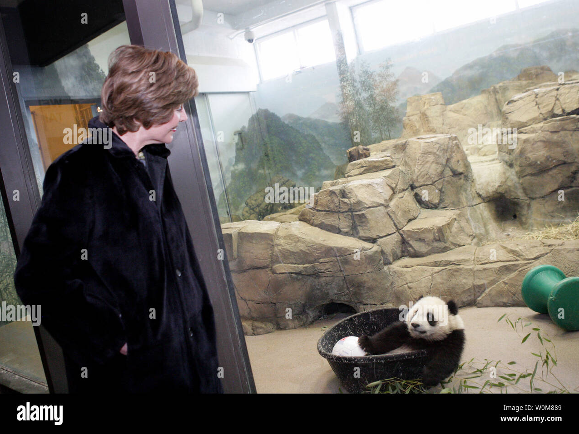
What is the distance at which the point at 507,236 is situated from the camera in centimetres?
173

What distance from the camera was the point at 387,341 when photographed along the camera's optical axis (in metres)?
1.97

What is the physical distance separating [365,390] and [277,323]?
53 centimetres

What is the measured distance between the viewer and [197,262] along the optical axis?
1565mm

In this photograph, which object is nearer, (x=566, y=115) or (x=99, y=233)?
(x=99, y=233)

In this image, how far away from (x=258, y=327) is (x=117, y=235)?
100cm

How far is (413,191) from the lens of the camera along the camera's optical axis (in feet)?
6.18

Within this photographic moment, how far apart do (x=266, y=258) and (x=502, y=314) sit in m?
1.11

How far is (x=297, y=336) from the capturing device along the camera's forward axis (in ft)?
6.63

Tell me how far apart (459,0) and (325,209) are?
40.4 inches

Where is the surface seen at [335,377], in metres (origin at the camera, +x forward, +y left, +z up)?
(1.93, -0.22, -0.75)

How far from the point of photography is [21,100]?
2782 millimetres

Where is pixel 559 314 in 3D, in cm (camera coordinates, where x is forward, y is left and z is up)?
(164, -108, -39)

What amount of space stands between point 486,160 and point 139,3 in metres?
1.56

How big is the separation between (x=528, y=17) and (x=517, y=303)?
114 centimetres

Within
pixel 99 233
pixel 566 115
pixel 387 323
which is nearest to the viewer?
pixel 99 233

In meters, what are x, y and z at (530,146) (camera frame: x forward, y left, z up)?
(1.70, -0.99, 0.29)

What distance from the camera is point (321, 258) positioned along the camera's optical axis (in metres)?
1.97

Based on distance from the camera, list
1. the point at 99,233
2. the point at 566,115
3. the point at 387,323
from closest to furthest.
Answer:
the point at 99,233
the point at 566,115
the point at 387,323

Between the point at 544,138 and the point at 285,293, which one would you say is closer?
the point at 544,138

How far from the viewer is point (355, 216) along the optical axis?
193 centimetres

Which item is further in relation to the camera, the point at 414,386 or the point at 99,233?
the point at 414,386

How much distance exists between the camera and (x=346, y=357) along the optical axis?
69.4 inches
